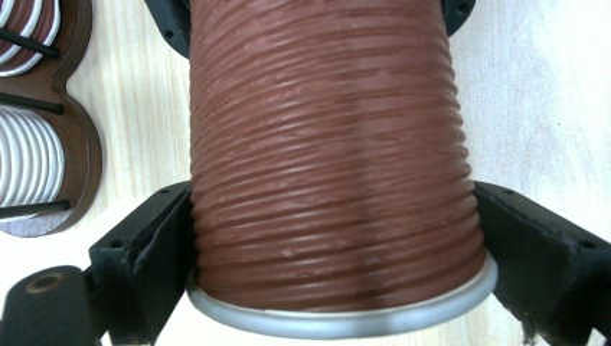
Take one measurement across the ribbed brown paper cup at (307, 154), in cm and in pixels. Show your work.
Physical span ≈ 6.6 cm
Edges: (192, 154), (466, 154)
Span in pixels = 466 - 192 = 274 px
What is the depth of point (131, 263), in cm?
6.2
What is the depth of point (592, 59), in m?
0.158
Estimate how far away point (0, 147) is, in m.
0.173
